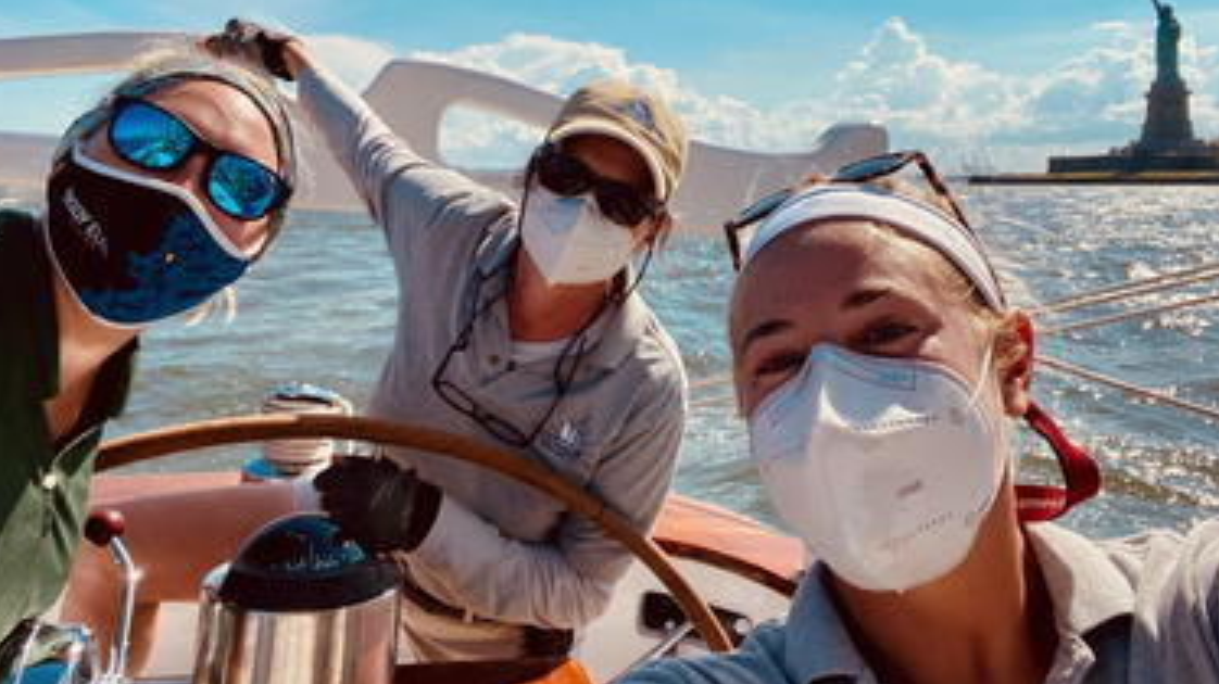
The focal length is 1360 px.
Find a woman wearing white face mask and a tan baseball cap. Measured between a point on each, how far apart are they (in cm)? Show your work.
Woman wearing white face mask: at (484, 372), depth ≈ 188.4 cm
Tan baseball cap: at (627, 128), depth ≈ 185.7 cm
Gap in the image plane ≈ 39.1 cm
Depth gap = 188.4 - 185.7 = 2.7 cm
Straight-line distance = √(gap in the image plane² + depth gap²) = √(39.1² + 2.7²) = 39.2 cm
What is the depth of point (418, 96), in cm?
259.8
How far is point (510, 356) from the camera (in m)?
1.89
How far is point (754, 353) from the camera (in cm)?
118.9
